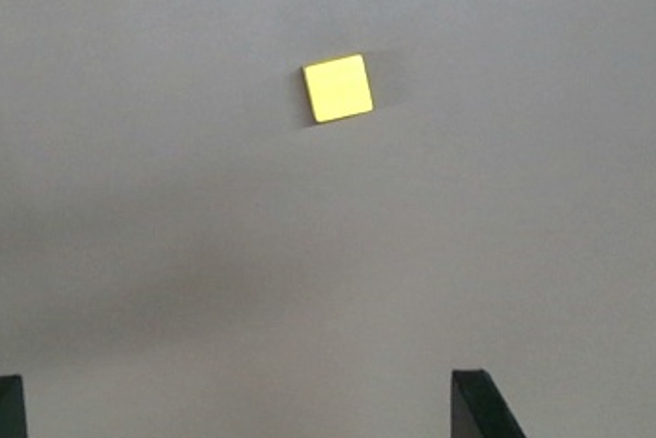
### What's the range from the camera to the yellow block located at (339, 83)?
24.8 inches.

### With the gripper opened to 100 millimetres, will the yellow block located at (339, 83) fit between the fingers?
Yes.

